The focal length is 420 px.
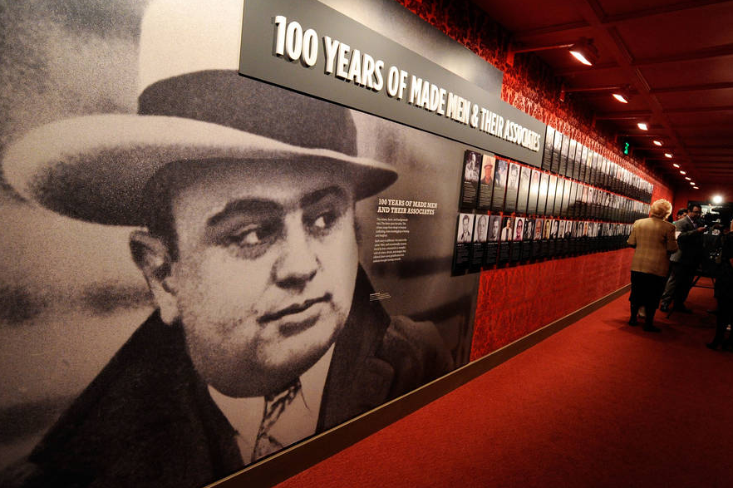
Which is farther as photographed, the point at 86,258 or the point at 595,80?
the point at 595,80

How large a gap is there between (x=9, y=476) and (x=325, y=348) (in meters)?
1.34

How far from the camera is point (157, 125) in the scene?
1607 mm

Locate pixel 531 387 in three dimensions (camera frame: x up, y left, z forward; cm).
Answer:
(-127, -146, 371)

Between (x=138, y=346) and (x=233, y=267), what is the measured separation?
0.47m

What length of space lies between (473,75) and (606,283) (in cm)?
578

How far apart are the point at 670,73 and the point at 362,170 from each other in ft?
12.4

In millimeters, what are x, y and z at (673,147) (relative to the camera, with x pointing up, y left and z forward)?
(1805, -5756, 7745)

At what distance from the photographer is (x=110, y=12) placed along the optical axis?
4.73ft

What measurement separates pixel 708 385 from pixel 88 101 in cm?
529

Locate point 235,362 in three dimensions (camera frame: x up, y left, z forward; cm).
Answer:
(-54, 60, 197)

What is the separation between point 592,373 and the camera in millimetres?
4123

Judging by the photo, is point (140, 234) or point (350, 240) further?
point (350, 240)

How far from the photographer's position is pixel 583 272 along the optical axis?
614 cm

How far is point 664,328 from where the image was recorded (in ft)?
19.7

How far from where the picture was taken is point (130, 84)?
1518mm

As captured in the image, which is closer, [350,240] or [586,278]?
[350,240]

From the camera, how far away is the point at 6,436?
55.7 inches

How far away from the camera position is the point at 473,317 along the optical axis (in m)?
3.68

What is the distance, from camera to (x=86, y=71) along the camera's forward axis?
56.0 inches

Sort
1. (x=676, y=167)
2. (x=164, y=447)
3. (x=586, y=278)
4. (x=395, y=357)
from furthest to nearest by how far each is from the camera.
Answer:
1. (x=676, y=167)
2. (x=586, y=278)
3. (x=395, y=357)
4. (x=164, y=447)

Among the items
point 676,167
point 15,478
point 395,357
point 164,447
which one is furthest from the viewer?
point 676,167

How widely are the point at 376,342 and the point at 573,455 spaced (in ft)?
4.80
